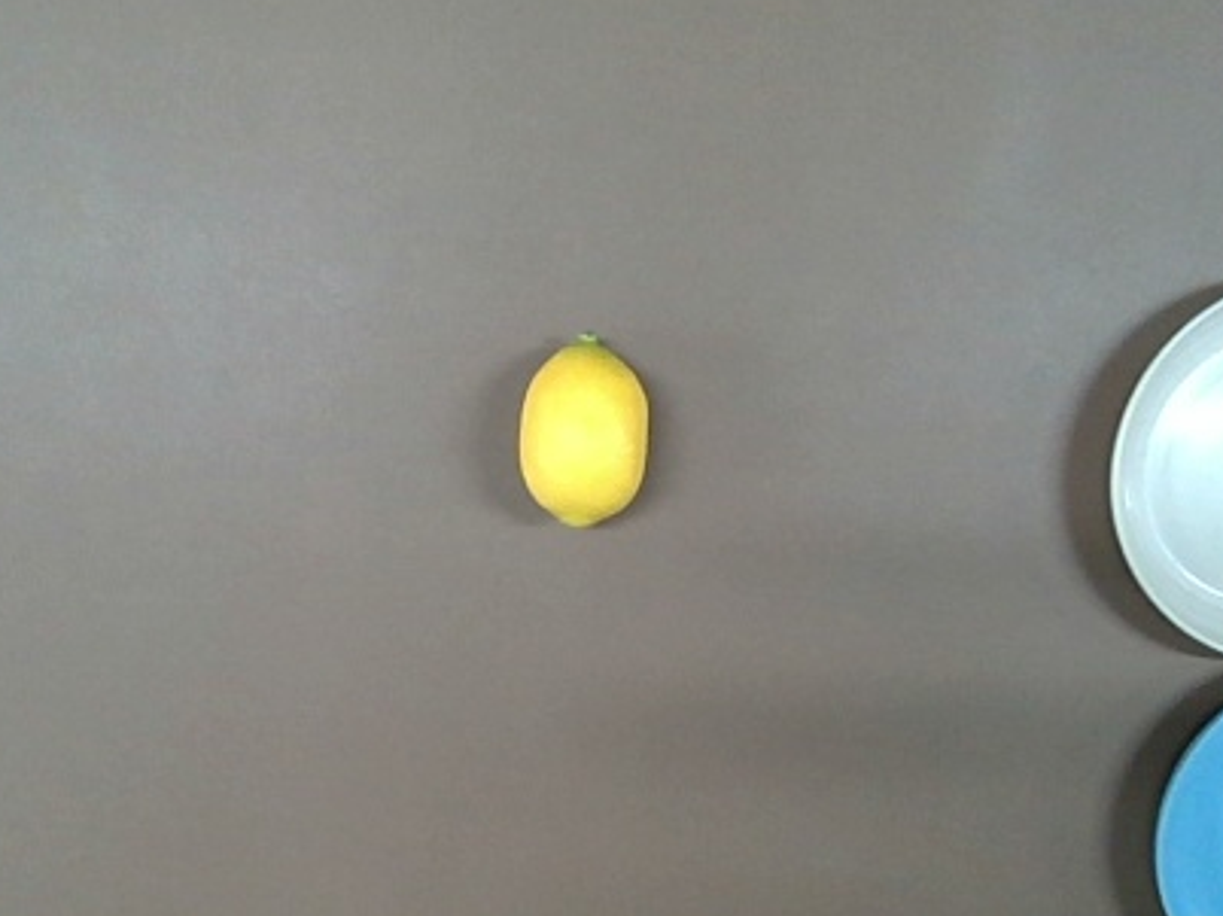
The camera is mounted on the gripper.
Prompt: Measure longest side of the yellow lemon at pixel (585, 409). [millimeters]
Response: 92mm.

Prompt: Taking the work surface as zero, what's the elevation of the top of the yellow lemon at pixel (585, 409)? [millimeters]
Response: 59mm.

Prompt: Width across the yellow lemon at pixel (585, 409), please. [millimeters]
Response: 59mm.

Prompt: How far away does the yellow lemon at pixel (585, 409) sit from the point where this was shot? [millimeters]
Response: 552mm.

